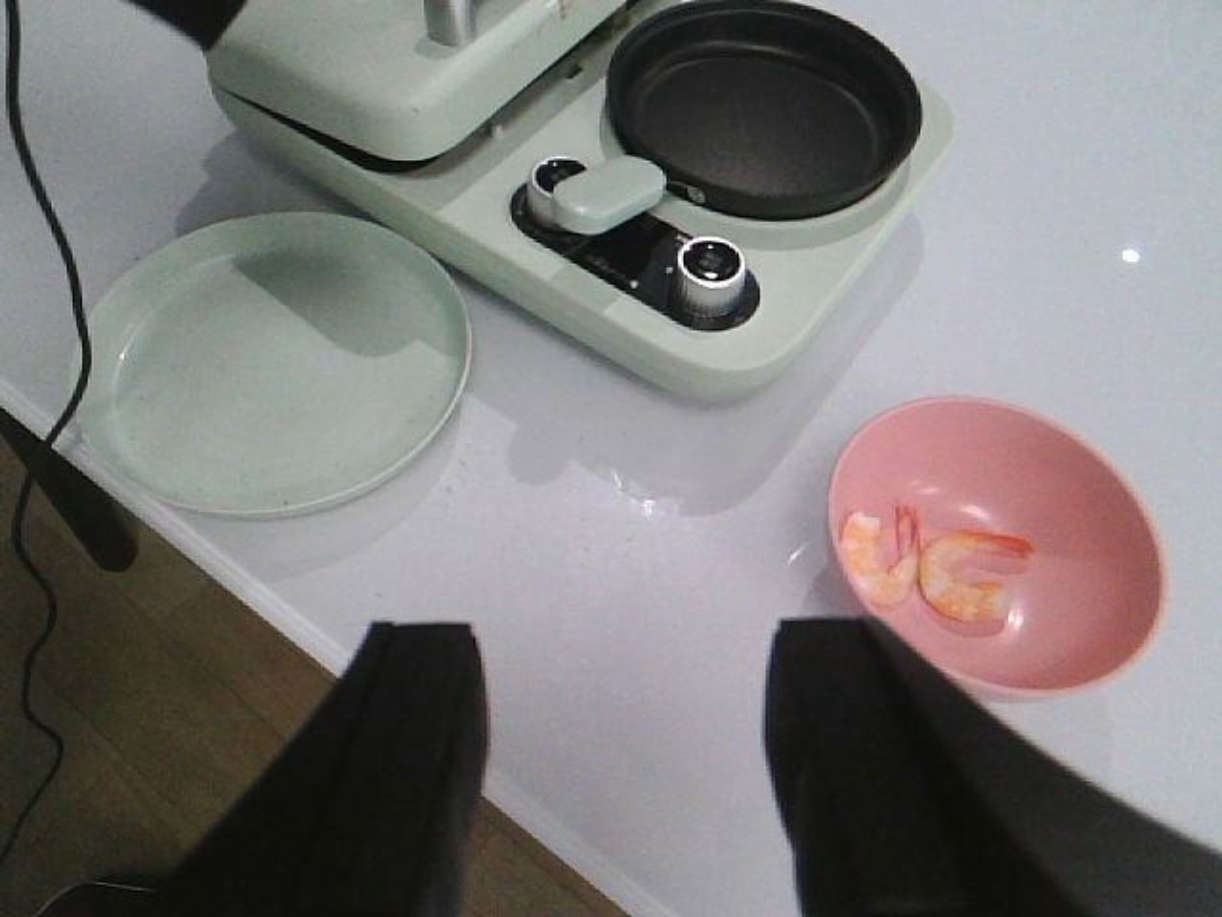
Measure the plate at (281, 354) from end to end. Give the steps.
True span ≈ 17.9 cm
Endpoints: (94, 347), (465, 381)
Span in pixels = √((465 - 94)² + (381 - 347)²) = 373 px
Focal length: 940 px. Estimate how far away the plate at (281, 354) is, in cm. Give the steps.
Distance from the camera = focal length × true span / span in pixels = 940 × 17.9 / 373 = 45.1 cm
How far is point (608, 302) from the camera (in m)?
0.428
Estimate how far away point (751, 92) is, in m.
0.522
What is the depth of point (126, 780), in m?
1.092
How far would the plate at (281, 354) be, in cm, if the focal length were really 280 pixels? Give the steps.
Distance from the camera = focal length × true span / span in pixels = 280 × 17.9 / 373 = 13.4 cm
